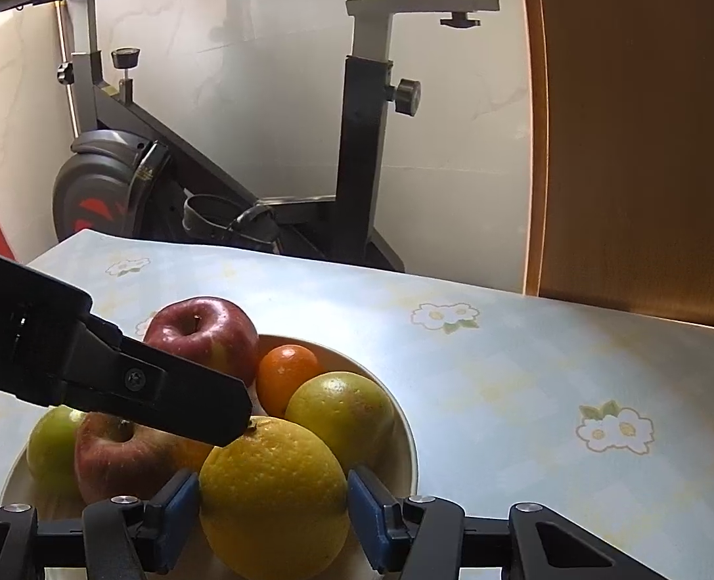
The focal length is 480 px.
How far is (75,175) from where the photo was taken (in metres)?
0.94

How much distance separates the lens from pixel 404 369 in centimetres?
27.9

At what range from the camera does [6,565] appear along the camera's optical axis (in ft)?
0.17

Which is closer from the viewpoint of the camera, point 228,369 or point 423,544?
point 423,544

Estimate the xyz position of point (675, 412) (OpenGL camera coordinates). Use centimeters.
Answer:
(18.1, -5.9, -22.5)

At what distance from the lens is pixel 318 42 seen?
0.92 meters

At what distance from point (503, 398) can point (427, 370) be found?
0.156 ft

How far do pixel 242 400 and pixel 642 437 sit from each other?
0.675ft

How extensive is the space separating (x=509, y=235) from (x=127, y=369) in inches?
38.57

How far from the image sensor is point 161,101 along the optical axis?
112.1 centimetres

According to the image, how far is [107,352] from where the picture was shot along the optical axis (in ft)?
0.28

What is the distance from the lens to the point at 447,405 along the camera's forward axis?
25.1 cm

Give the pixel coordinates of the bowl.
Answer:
[406, 462]

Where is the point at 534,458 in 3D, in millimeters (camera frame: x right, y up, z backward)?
(87, -76, -214)

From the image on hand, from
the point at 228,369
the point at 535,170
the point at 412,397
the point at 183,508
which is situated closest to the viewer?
the point at 183,508

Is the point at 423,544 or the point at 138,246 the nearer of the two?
the point at 423,544

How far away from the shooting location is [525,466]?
0.21 m

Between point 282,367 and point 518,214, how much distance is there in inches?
33.19
